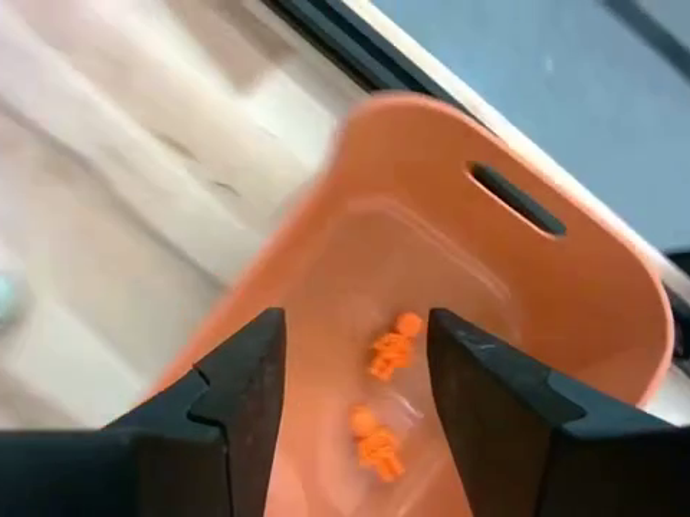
[INFO] forward gripper travel left to the tiny orange plastic skeleton at 377,443: 0.08 m
[INFO] L/R of the tiny orange plastic skeleton at 377,443 w.r.t. gripper: right
[INFO] Image-frame vertical shift to point the gripper at the tiny orange plastic skeleton at 377,443: down
